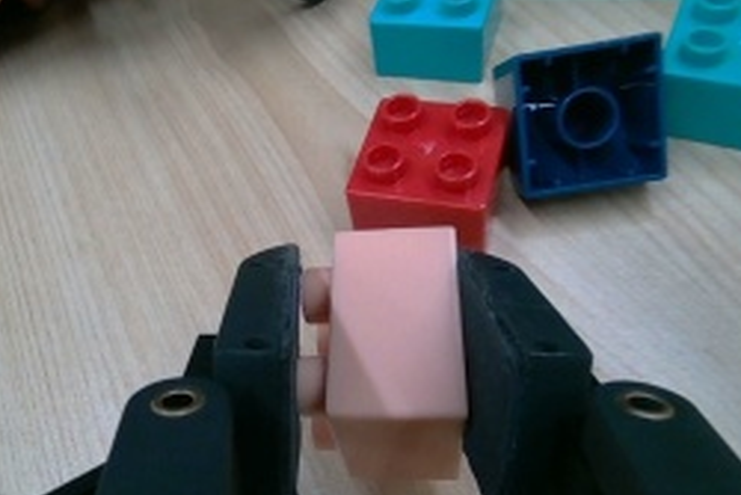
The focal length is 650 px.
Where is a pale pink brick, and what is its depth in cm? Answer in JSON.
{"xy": [398, 342], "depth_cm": 9.6}
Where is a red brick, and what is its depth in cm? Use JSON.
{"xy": [434, 167], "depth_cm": 14.4}
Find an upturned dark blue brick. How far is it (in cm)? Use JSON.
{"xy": [588, 120], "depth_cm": 14.8}
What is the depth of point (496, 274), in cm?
9.4
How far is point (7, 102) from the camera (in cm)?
22.3
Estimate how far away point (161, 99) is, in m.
0.207
